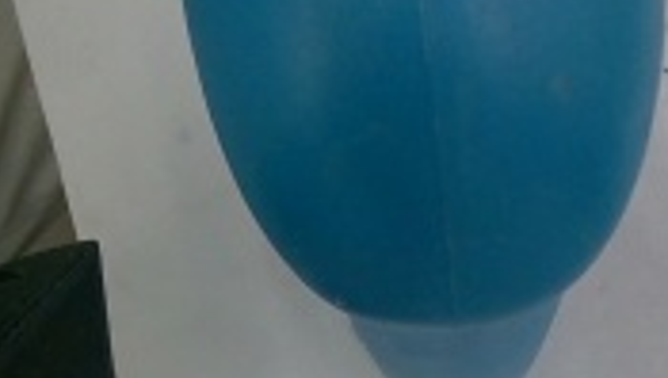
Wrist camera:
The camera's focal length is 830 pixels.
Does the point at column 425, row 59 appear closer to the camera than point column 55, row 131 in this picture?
yep
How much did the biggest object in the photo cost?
The photo doesn't show what it cost, so I can't tell.
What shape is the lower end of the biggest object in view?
Rounded, like a U
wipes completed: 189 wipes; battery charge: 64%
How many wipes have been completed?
189 wipes have been completed.
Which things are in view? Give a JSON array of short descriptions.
["smooth blue object", "pale flat surface", "dark object at the lower left", "beige area at the left edge"]
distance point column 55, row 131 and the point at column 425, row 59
around 8.5 in
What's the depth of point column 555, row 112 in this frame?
around 3.1 in
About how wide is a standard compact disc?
A standard compact disc is about 12 centimetres across.
